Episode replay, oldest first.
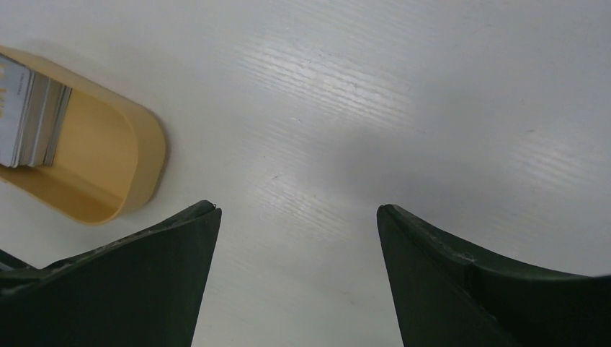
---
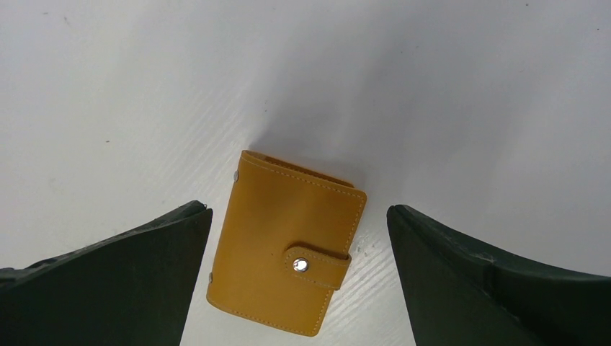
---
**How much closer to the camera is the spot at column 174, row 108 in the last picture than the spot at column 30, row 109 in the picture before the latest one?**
55 mm

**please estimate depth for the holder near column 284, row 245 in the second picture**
about 189 mm

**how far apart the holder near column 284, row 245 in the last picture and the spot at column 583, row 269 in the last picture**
about 181 mm

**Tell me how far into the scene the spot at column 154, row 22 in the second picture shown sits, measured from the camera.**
about 190 mm

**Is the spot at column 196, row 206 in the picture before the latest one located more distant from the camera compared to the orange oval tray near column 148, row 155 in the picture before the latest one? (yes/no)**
no

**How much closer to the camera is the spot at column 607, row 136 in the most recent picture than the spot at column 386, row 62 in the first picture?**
58 mm

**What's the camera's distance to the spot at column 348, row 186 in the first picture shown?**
about 246 mm

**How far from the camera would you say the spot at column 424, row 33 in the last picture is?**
about 173 mm

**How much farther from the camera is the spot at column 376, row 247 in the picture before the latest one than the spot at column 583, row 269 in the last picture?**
64 mm

